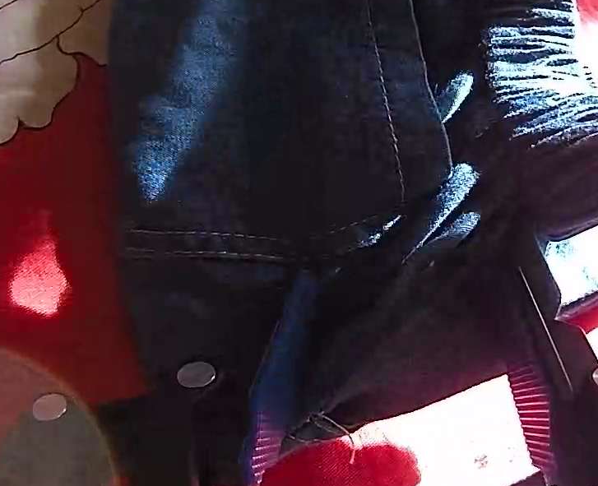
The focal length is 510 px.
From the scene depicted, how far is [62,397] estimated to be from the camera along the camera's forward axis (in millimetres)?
81

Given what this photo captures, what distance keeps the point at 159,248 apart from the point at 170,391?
4.5cm

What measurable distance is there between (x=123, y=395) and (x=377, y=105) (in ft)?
0.334

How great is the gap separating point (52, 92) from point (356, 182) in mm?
105

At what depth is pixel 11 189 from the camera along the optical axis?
13.6 cm

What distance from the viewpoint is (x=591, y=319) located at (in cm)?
16.6

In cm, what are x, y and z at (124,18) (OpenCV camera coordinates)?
(-5.5, -6.3, 13.4)

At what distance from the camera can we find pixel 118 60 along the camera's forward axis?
132 mm

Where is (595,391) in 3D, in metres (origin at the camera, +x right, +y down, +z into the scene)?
(0.047, 0.027, 0.071)

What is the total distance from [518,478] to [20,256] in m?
0.180

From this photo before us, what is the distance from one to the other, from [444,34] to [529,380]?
10.3 cm

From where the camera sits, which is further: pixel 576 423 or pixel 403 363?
pixel 403 363

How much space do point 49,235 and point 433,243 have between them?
4.18 inches

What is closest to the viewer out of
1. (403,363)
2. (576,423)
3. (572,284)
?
(576,423)

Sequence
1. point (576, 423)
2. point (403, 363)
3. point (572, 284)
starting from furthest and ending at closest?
point (572, 284) > point (403, 363) > point (576, 423)

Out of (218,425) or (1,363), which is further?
(1,363)

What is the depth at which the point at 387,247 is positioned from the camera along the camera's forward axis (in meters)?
0.121

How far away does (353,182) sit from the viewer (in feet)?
0.406

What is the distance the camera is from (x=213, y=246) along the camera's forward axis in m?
0.121

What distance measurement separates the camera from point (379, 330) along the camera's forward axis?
0.118m

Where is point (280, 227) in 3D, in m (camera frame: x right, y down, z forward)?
(-0.005, -0.004, 0.123)

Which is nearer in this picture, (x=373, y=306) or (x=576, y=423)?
(x=576, y=423)

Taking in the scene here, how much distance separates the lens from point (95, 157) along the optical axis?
145mm
